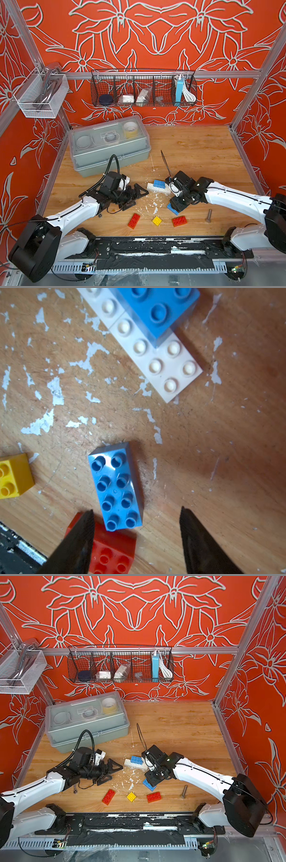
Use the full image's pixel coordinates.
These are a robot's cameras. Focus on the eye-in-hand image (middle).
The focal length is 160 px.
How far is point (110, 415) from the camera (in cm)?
14.3
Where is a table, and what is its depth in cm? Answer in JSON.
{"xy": [259, 436], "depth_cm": 13.3}
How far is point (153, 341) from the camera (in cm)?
10.5
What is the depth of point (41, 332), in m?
0.138
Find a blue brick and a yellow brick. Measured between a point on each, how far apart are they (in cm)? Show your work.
Blue brick: pixel (117, 488), depth ≈ 12.8 cm
Yellow brick: pixel (6, 476), depth ≈ 14.0 cm
Offset in the image plane ≈ 10.0 cm
Depth offset = 14.0 − 12.8 = 1.2 cm
Distance = √(offset in the image plane² + depth offset²) = √(10.0² + 1.2²) = 10.1 cm
